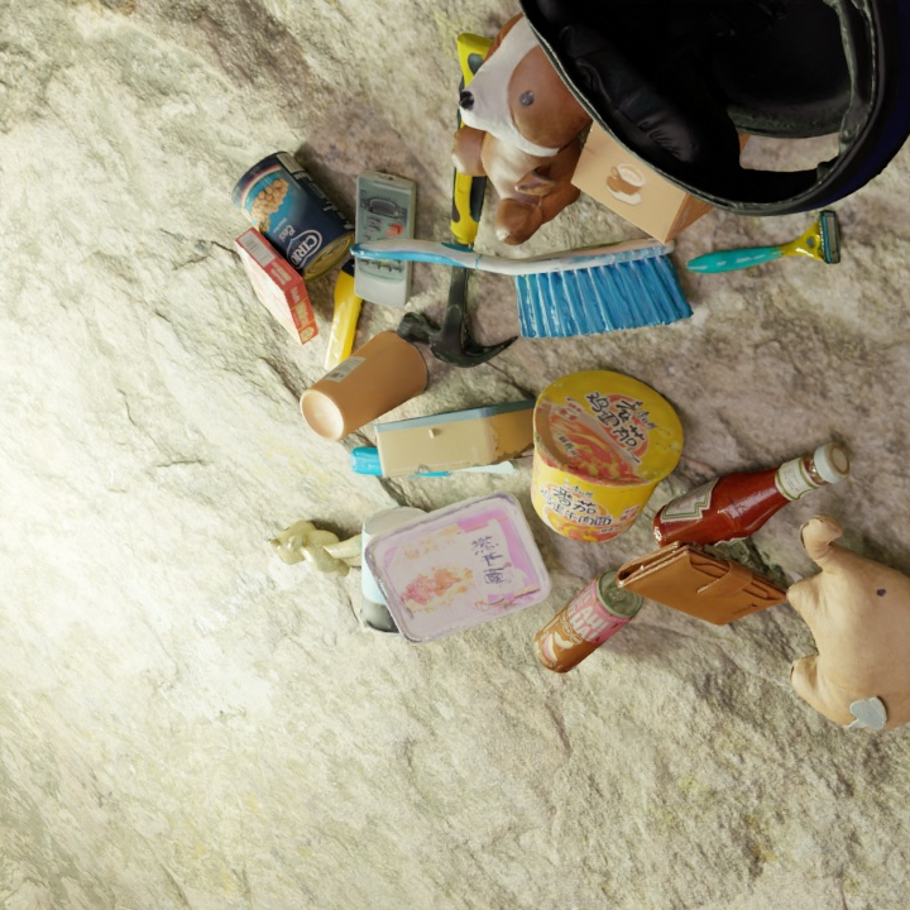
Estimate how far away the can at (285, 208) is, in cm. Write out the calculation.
Edge pixels: (250, 167), (338, 265)
Real span ≈ 13.0 cm
Span in pixels = √((338 − 250)² + (265 − 167)²) = 132 px
Focal length ≈ 1160 px
Distance = focal length × real span ÷ span in pixels = 1160 × 13.0 ÷ 132 = 114.2 cm
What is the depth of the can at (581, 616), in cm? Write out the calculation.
Edge pixels: (542, 665), (624, 589)
Real span ≈ 12.0 cm
Span in pixels = √((624 − 542)² + (665 − 589)²) = 112 px
Distance = focal length × real span ÷ span in pixels = 1160 × 12.0 ÷ 112 = 124.3 cm
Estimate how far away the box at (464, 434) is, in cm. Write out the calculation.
Edge pixels: (377, 452), (532, 428)
Real span ≈ 15.8 cm
Span in pixels = √((532 − 377)² + (452 − 428)²) = 157 px
Distance = focal length × real span ÷ span in pixels = 1160 × 15.8 ÷ 157 = 116.7 cm
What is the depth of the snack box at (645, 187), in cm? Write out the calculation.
Edge pixels: (590, 129), (707, 213)
Real span ≈ 11.3 cm
Span in pixels = √((707 − 590)² + (213 − 129)²) = 144 px
Distance = focal length × real span ÷ span in pixels = 1160 × 11.3 ÷ 144 = 91.0 cm
